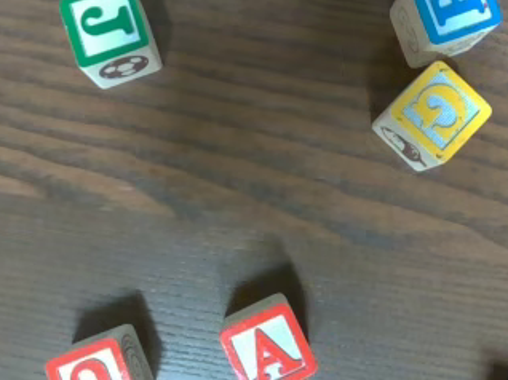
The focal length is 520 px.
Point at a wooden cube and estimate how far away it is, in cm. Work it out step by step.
Position in the image: (438, 114)
Edges: (399, 152), (467, 85)
Apparent size = sqrt((467 - 399)^2 + (152 - 85)^2) = 95 px
True size ≈ 3.6 cm
Depth = focal length * true size / apparent size = 520 * 3.6 / 95 = 19.7 cm
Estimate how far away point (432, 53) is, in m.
0.21
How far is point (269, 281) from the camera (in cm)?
22.9
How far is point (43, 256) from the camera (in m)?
0.23
